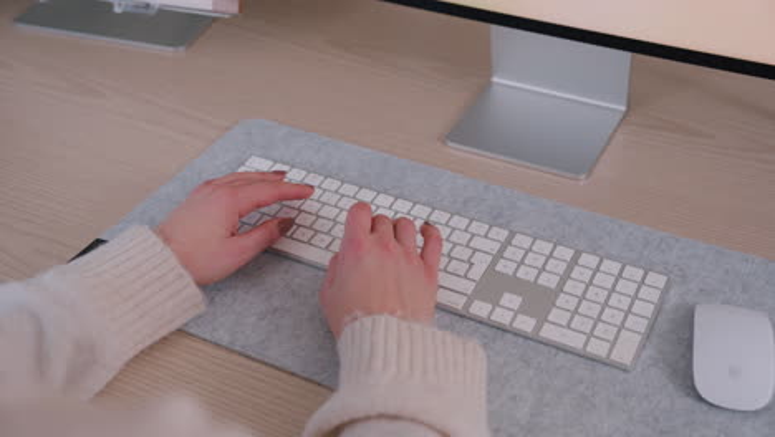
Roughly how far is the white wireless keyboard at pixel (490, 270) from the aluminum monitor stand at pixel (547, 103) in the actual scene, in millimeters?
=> It's about 268 millimeters.
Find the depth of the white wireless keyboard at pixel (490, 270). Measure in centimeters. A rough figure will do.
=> Roughly 136 centimeters.
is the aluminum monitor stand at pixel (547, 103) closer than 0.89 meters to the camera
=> no
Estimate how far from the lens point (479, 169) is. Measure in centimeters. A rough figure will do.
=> Maybe 149 centimeters.
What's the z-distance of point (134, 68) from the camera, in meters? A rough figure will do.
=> Depth: 1.68 meters.
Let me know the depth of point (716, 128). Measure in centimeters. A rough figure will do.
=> Somewhere near 152 centimeters.
